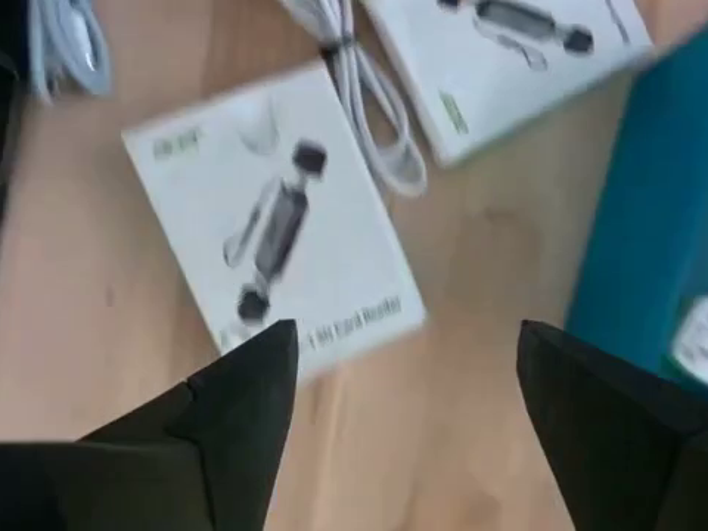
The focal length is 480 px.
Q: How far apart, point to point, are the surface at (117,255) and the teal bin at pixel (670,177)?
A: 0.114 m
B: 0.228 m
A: B: 0.228 m
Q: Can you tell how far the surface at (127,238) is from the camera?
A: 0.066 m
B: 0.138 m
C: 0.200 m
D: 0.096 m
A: C: 0.200 m
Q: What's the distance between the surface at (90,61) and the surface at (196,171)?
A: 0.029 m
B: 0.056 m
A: B: 0.056 m
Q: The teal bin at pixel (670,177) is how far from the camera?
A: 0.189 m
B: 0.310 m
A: A: 0.189 m
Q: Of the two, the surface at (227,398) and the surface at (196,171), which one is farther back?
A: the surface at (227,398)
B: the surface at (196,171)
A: B: the surface at (196,171)
